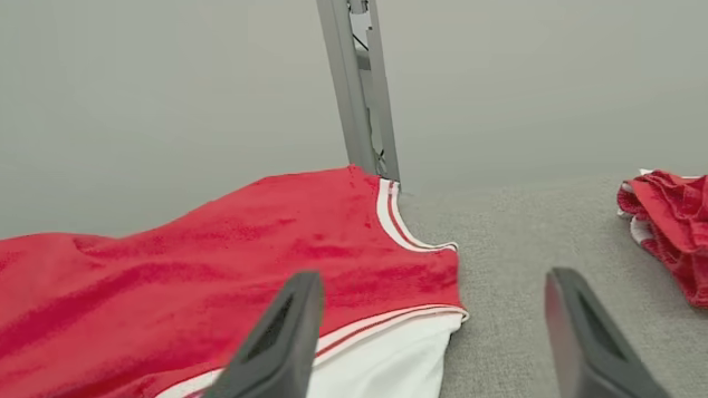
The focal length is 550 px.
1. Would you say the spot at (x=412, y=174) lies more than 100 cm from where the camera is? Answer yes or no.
no
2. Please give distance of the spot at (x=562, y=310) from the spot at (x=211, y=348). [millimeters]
Best guess: 224 mm.
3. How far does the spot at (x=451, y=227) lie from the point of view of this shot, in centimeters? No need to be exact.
40 cm.
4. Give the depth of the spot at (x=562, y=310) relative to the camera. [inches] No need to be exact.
That's 4 in.
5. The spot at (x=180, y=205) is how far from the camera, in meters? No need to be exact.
Roughly 0.81 m from the viewpoint.
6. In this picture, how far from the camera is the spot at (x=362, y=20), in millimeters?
687 mm, roughly.
